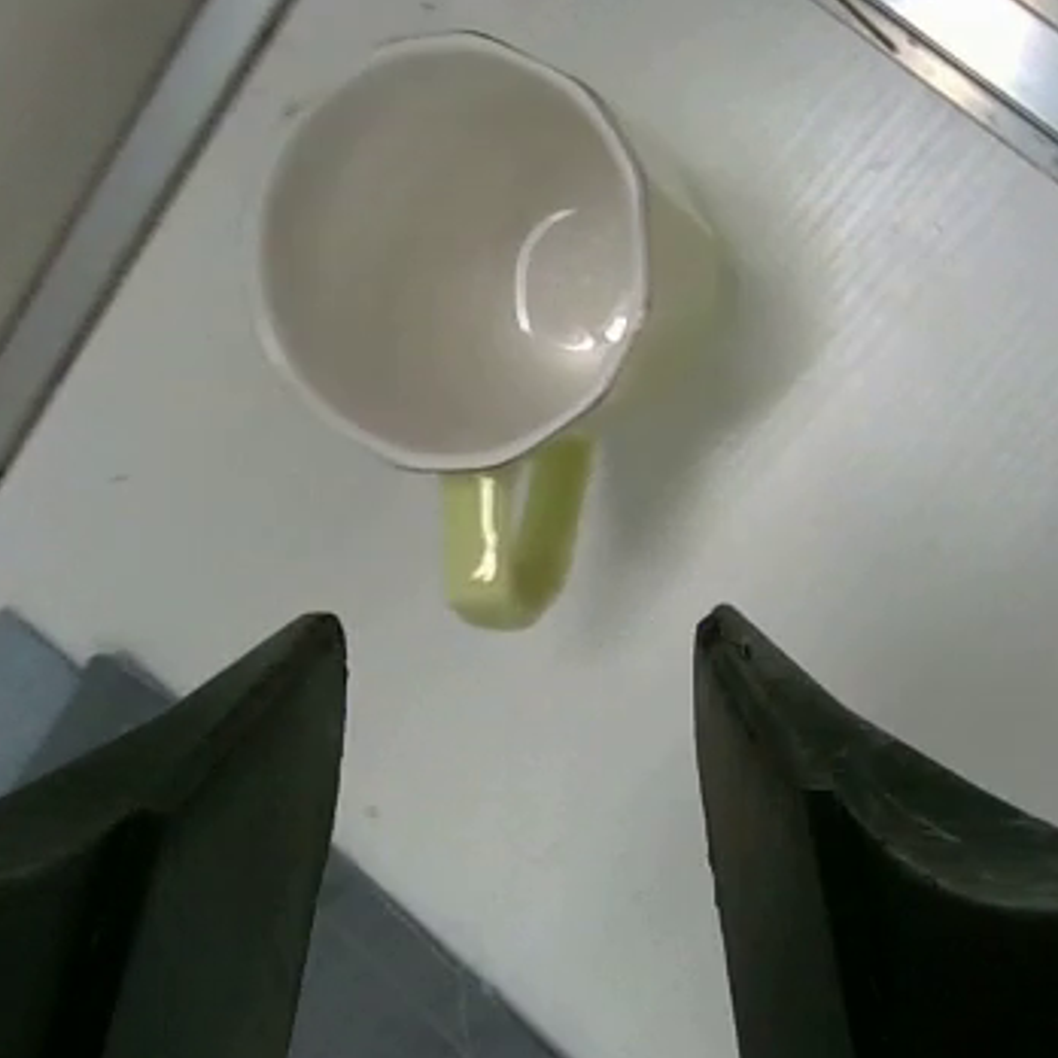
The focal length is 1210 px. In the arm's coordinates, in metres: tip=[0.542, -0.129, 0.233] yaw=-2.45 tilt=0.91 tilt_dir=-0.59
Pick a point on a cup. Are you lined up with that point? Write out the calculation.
Cup: pixel (475, 220)
Where the gripper would land, going straight down: (788, 545)
Offset right in the image: about -0.059 m
Offset up in the image: about 0.080 m
Image right, in the arm's axes = (cos(yaw), sin(yaw)) = (cos(-2.45), sin(-2.45)) = (-0.770, -0.638)
Image up, in the arm's axes = (-sin(yaw), cos(yaw)) = (0.638, -0.770)
Move = offset right * image right + offset up * image up = -0.059 * (-0.770, -0.638) + 0.080 * (0.638, -0.770) = (0.096, -0.024) m
New position = tip + move = (0.542, -0.129) + (0.096, -0.024) = (0.638, -0.153) m
Distance to move = sqrt(0.096^2 + (-0.024)^2) = 0.099 m
Lined up (within 0.02 m)? 0.099 >= 0.02, so no
